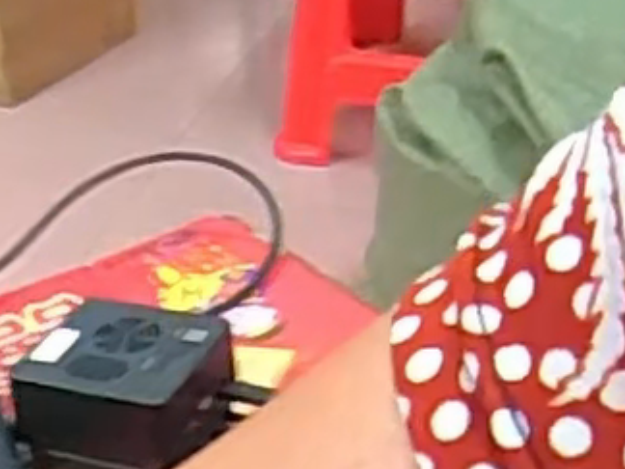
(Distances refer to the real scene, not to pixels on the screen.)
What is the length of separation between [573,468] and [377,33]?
171.0 cm

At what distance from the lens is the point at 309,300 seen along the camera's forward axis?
66.3 cm

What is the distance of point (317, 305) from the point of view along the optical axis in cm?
65.7

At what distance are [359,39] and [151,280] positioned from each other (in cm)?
119.6

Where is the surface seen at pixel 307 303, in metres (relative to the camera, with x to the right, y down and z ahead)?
(-0.003, 0.036, 0.660)

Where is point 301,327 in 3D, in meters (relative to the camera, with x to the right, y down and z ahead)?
(-0.005, 0.046, 0.643)

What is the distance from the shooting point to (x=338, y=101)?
1554 millimetres

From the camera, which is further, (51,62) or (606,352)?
(51,62)

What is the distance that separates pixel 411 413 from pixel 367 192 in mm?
1356

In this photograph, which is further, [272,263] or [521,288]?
[272,263]

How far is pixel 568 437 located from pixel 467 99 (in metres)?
0.893

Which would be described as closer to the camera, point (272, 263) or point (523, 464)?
point (523, 464)

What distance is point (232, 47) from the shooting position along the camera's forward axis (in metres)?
2.122

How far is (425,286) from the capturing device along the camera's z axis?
18.9cm

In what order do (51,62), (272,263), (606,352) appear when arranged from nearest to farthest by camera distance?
(606,352) < (272,263) < (51,62)

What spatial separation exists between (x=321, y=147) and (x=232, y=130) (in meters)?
0.421

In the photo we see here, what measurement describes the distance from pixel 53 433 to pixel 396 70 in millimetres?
1026

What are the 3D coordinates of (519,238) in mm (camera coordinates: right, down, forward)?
(29, 1, 179)

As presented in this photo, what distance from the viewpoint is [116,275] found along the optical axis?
0.694 metres

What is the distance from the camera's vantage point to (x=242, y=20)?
2206mm

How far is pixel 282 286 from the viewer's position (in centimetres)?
67.7

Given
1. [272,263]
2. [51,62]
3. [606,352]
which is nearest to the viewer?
[606,352]

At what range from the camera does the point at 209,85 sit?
1989mm
